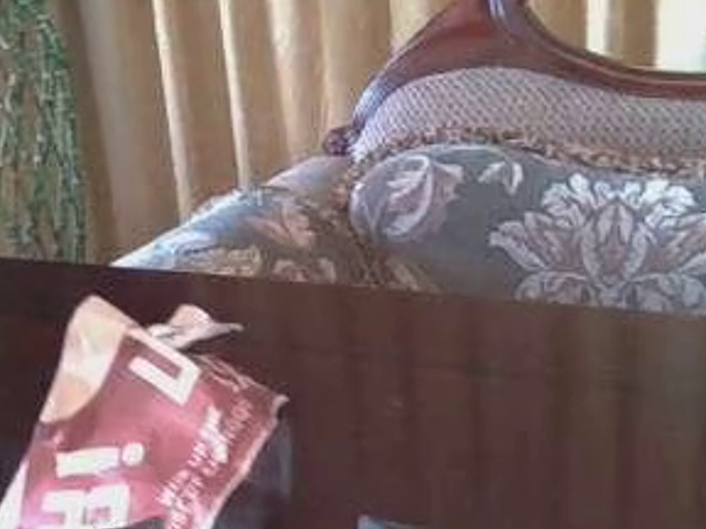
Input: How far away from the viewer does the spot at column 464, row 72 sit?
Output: About 159.7 cm.
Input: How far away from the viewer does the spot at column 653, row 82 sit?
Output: About 153.0 cm.
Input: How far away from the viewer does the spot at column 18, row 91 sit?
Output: About 188.1 cm.
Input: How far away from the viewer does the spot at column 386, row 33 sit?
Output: About 226.7 cm.
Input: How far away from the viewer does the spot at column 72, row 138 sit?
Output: About 198.7 cm.
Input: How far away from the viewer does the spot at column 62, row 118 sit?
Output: About 194.9 cm.
